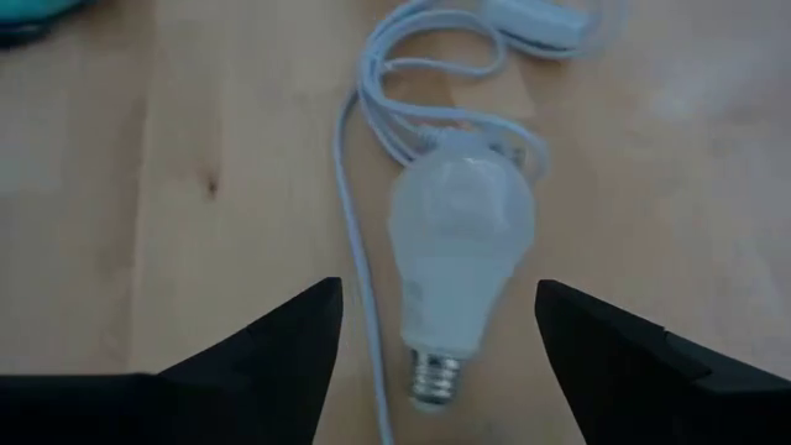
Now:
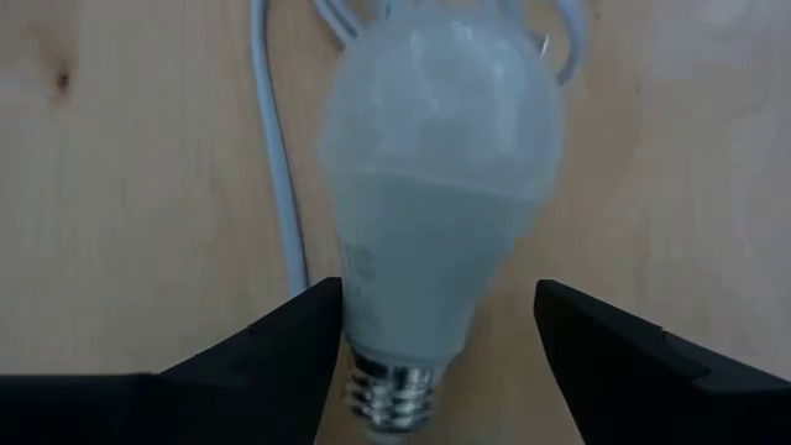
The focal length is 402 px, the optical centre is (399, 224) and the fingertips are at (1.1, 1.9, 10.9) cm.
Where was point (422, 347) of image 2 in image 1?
[459, 340]
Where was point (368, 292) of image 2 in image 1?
[419, 307]
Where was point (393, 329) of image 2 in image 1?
[435, 329]
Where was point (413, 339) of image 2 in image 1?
[453, 335]
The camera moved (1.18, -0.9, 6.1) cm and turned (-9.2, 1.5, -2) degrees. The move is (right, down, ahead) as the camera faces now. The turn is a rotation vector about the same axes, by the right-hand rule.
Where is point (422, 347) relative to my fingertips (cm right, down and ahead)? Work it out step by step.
Match in image 1: (459, 340)
Lens distortion: small
With the camera's turn undone = (459, 340) rotated by (9.2, -1.5, 2) degrees = (444, 274)
Disparity in y = 274 − 347 = -73 px
Pixels from centre = 274 − 224 = 50 px
Depth = (focal length × move down − pixels from centre × move ahead) / disparity = (402 × (-0.9) − 50 × 6.1) / (-73) = (-361.8 − 305) / (-73) = -666.8 / (-73) = 9.1 cm
Right of the camera = (x − centre x) × depth / focal length = (422 − 399) × 9.1 / 402 = 0.5 cm
Down from the camera = (y − centre y) × depth / focal length = (347 − 224) × 9.1 / 402 = 2.8 cm
From the fingertips = (right, down, depth) − fingertips = (0.5, 2.8, 9.1) − (1.1, 1.9, 10.9) = (-0.6, 0.9, -1.8) cm
Between the fingers? yes
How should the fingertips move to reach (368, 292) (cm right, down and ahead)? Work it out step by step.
Match in image 1: (419, 307)
Lens distortion: small
With the camera's turn undone = (419, 307) rotated by (9.2, -1.5, 2) degrees = (406, 242)
Disparity in y = 242 − 292 = -50 px
Pixels from centre = 242 − 224 = 18 px
Depth = (focal length × move down − pixels from centre × move ahead) / disparity = (402 × (-0.9) − 18 × 6.1) / (-50) = (-361.8 − 109.8) / (-50) = -471.6 / (-50) = 9.4 cm
Right of the camera = (x − centre x) × depth / focal length = (368 − 399) × 9.4 / 402 = -0.7 cm
Down from the camera = (y − centre y) × depth / focal length = (292 − 224) × 9.4 / 402 = 1.6 cm
From the fingertips = (right, down, depth) − fingertips = (-0.7, 1.6, 9.4) − (1.1, 1.9, 10.9) = (-1.8, -0.3, -1.5) cm
Between the fingers? yes
